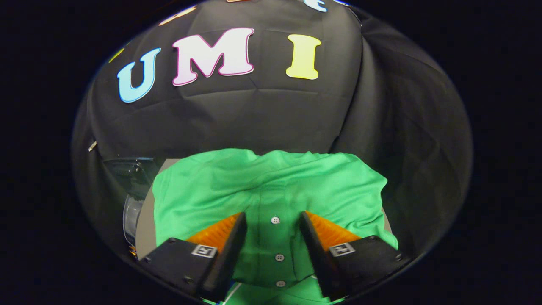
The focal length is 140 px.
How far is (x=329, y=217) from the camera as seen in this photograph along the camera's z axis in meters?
0.129

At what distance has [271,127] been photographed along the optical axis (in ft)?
2.265

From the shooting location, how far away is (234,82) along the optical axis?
49.1cm

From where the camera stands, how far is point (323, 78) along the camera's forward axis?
532mm

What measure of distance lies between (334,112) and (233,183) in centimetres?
71.0

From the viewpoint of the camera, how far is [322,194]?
14.9cm

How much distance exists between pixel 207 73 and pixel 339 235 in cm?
67.1

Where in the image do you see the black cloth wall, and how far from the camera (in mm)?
(254, 119), 639 mm

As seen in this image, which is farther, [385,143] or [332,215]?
[385,143]

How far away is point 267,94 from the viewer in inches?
22.26

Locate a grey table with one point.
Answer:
(142,224)

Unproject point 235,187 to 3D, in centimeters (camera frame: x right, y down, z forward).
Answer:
(-4.6, 4.0, 15.4)

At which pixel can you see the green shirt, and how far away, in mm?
(271, 187), 161 mm

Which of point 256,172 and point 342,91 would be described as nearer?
point 256,172

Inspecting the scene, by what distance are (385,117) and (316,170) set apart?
612 mm

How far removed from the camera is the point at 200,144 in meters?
0.661

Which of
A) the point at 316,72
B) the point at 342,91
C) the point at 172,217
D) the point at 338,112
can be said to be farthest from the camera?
the point at 338,112

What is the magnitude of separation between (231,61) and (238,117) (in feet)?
1.028

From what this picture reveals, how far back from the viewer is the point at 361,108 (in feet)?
1.838

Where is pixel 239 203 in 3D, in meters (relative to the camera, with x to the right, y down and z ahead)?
(-0.040, 0.057, 0.143)
